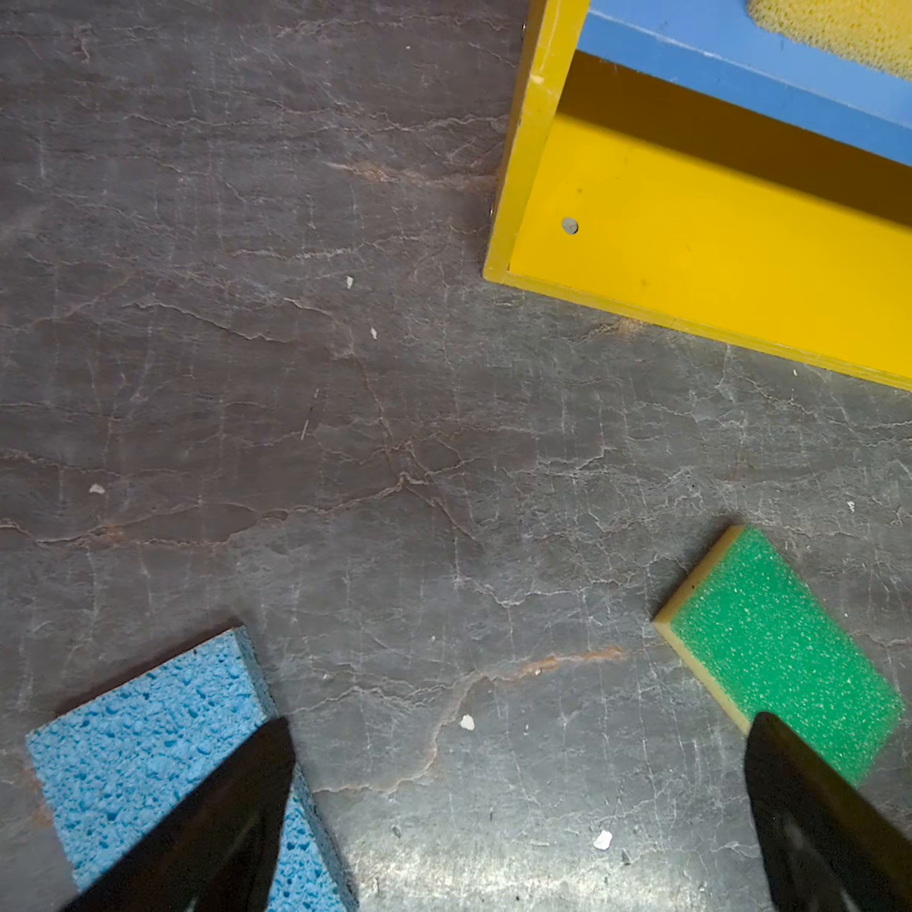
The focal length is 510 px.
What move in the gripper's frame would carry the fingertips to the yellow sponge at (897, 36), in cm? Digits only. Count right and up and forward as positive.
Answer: (11.7, 12.4, 13.3)
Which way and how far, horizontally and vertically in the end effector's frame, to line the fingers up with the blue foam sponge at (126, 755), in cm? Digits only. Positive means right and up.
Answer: (-14.9, -9.5)
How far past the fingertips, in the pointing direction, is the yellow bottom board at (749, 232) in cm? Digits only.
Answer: 27.3
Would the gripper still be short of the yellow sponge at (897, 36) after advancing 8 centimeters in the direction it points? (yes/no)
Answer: yes
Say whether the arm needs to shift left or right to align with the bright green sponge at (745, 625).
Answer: right
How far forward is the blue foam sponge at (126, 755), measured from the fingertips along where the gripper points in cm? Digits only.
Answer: 6.3
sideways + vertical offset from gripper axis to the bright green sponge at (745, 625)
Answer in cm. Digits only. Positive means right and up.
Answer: (11.0, -9.5)
